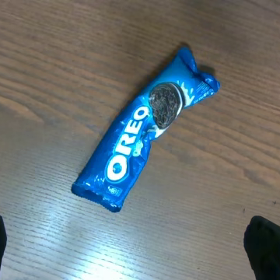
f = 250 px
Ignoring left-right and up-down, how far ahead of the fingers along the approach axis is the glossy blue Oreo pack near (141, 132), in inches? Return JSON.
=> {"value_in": 6.8}
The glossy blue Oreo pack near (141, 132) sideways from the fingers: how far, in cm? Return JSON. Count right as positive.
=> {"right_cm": 1.9}
